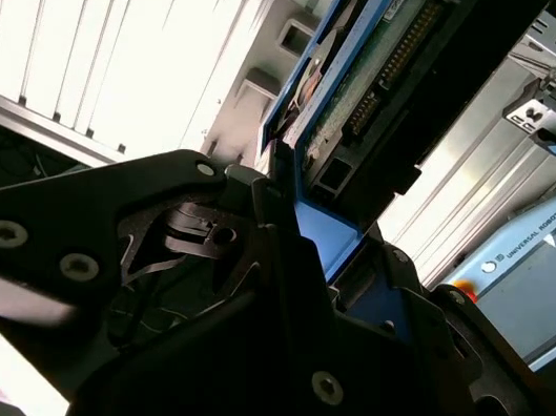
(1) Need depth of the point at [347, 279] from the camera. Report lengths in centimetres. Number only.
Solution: 13.5
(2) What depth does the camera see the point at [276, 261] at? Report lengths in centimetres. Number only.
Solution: 8.9
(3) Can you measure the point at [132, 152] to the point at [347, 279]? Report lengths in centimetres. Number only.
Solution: 42.1
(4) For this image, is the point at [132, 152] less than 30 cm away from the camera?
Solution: no
